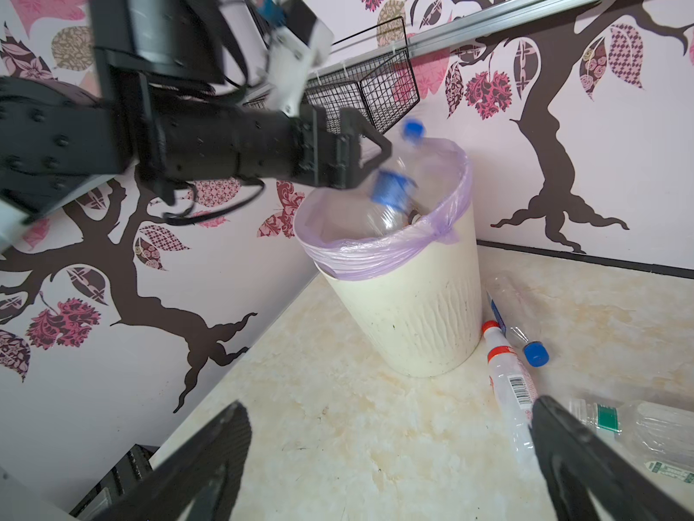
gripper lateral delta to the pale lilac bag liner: 0.040 m left
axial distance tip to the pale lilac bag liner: 0.228 m
